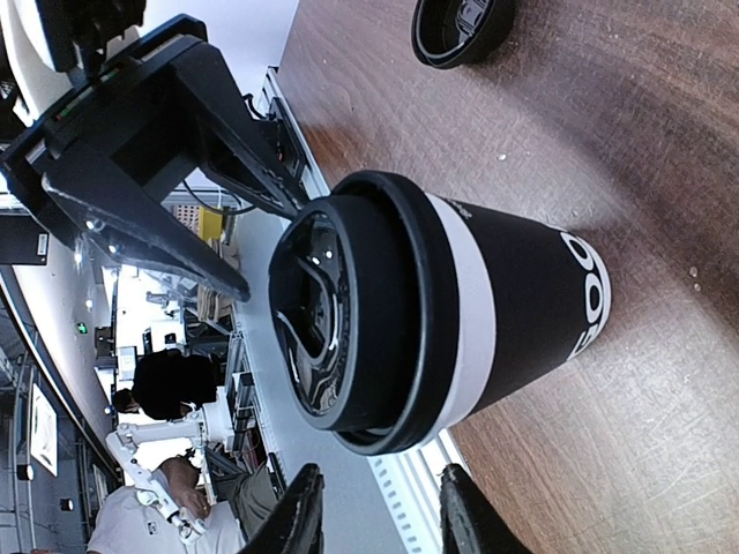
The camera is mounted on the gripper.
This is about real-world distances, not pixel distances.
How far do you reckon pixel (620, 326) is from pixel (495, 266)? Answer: 3.7 inches
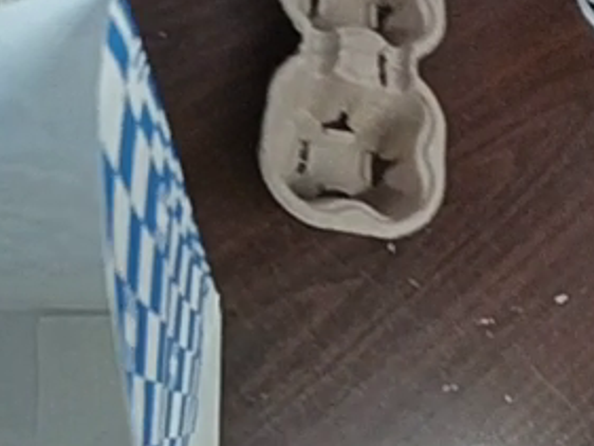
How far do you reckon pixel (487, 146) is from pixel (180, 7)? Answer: 8.6 inches
